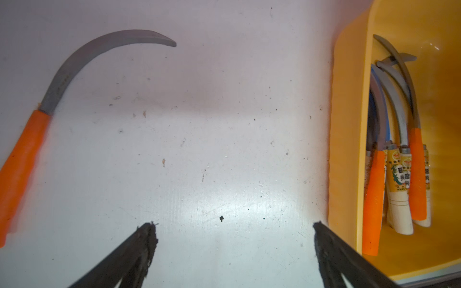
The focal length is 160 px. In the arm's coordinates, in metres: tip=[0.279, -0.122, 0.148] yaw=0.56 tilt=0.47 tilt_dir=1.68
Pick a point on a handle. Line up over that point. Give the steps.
Handle: at (373, 202)
Where the gripper would land: (209, 175)
Gap right in the image ≈ 0.236 m
Gap up in the image ≈ -0.041 m
Image right, in the arm's axes = (cos(yaw), sin(yaw)) = (cos(0.56), sin(0.56)) = (0.847, 0.531)
Image up, in the arm's axes = (-sin(yaw), cos(yaw)) = (-0.531, 0.847)
Move = gap right * image right + gap up * image up = 0.236 * (0.847, 0.531) + (-0.041) * (-0.531, 0.847) = (0.222, 0.091) m
New position = tip + move = (0.279, -0.122) + (0.222, 0.091) = (0.501, -0.031) m
Length of the move = sqrt(0.222^2 + 0.091^2) = 0.240 m
Already lined up (within 0.02 m)? 0.240 >= 0.02, so no
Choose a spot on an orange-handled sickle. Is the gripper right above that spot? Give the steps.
Orange-handled sickle: at (124, 37)
Where the gripper would land: (209, 175)
Gap right in the image ≈ -0.102 m
Gap up in the image ≈ 0.165 m
Image right, in the arm's axes = (cos(yaw), sin(yaw)) = (cos(0.56), sin(0.56)) = (0.847, 0.531)
Image up, in the arm's axes = (-sin(yaw), cos(yaw)) = (-0.531, 0.847)
Move = gap right * image right + gap up * image up = -0.102 * (0.847, 0.531) + 0.165 * (-0.531, 0.847) = (-0.174, 0.086) m
New position = tip + move = (0.279, -0.122) + (-0.174, 0.086) = (0.105, -0.036) m
Length of the move = sqrt((-0.174)^2 + 0.086^2) = 0.194 m
Lined up (within 0.02 m)? 0.194 >= 0.02, so no
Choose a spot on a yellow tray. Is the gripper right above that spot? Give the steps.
Yellow tray: at (420, 25)
Where the gripper would land: (209, 175)
Gap right in the image ≈ 0.325 m
Gap up in the image ≈ 0.211 m
Image right, in the arm's axes = (cos(yaw), sin(yaw)) = (cos(0.56), sin(0.56)) = (0.847, 0.531)
Image up, in the arm's axes = (-sin(yaw), cos(yaw)) = (-0.531, 0.847)
Move = gap right * image right + gap up * image up = 0.325 * (0.847, 0.531) + 0.211 * (-0.531, 0.847) = (0.163, 0.351) m
New position = tip + move = (0.279, -0.122) + (0.163, 0.351) = (0.442, 0.229) m
Length of the move = sqrt(0.163^2 + 0.351^2) = 0.387 m
Lined up (within 0.02 m)? 0.387 >= 0.02, so no
